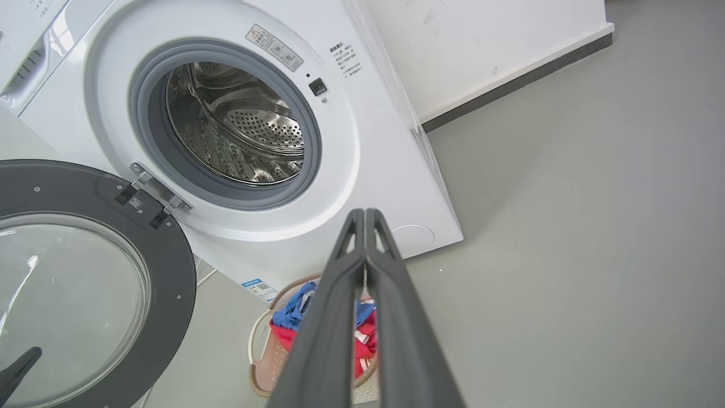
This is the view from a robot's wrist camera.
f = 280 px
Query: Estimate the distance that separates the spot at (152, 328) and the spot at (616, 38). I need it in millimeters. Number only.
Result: 1530
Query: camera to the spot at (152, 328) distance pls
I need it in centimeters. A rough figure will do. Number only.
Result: 52
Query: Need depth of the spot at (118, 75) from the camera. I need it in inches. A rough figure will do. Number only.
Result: 17
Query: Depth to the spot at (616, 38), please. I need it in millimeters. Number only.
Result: 893
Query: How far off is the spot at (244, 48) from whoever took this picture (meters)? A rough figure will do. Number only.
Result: 0.41
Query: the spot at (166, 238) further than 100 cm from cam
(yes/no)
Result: no
